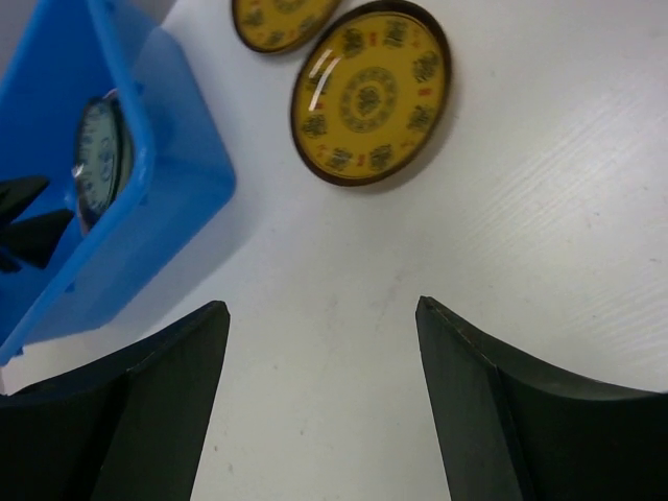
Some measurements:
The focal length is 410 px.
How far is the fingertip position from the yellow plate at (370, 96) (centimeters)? 24.5
